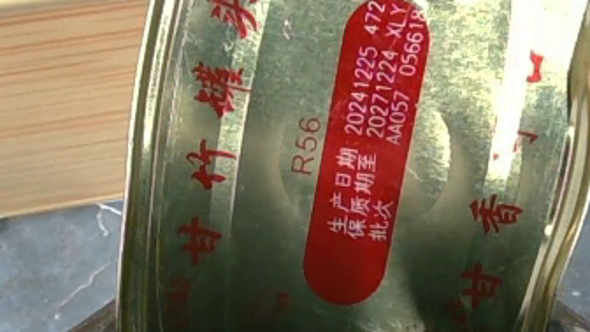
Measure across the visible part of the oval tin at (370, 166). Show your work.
Actual span ≈ 7.1 cm
Endpoints: (131, 126), (585, 203)
Span in pixels = √((585 − 131)² + (203 − 126)²) = 460 px
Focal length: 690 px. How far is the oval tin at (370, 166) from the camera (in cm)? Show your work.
Distance = focal length × actual span / span in pixels = 690 × 7.1 / 460 = 10.7 cm
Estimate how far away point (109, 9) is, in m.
0.222
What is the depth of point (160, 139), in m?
0.104
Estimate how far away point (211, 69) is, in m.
0.104
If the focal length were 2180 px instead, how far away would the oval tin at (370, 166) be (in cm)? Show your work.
Distance = focal length × actual span / span in pixels = 2180 × 7.1 / 460 = 33.6 cm
